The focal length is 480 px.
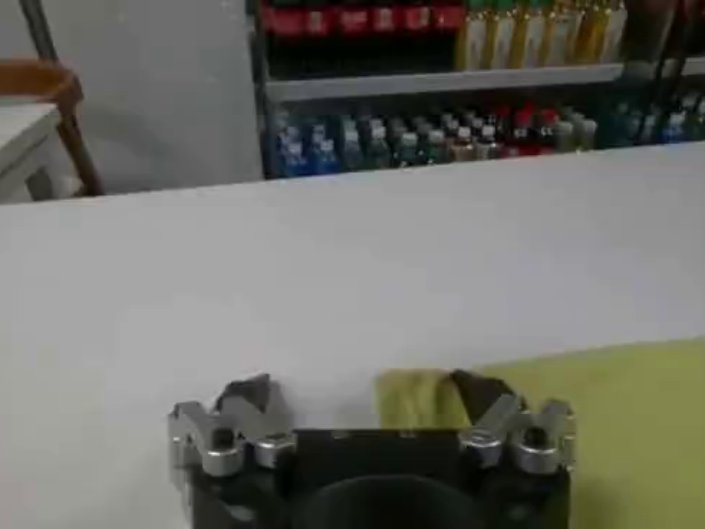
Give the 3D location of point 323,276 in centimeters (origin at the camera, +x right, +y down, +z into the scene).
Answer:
(-1.9, 0.8, 30.6)

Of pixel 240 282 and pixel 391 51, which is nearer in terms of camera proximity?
pixel 240 282

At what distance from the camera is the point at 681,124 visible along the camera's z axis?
1.362 meters

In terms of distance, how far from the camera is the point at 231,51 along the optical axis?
4.992 feet

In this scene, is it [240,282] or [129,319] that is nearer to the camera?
[129,319]

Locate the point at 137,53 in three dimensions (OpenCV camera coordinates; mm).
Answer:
(-688, -672, 1488)

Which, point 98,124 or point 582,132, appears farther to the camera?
point 98,124

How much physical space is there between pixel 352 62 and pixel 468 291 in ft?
3.198

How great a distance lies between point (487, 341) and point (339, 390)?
0.085 m

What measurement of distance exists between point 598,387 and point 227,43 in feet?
5.198

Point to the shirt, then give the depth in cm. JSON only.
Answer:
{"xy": [408, 397], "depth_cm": 21.7}

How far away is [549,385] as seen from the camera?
22.5 centimetres

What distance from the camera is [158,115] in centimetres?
159.5

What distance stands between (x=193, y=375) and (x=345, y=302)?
0.314 ft

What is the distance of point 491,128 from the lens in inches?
49.32

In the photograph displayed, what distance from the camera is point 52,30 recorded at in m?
1.418

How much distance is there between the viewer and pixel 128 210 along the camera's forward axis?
0.389 metres

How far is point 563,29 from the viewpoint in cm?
115.8
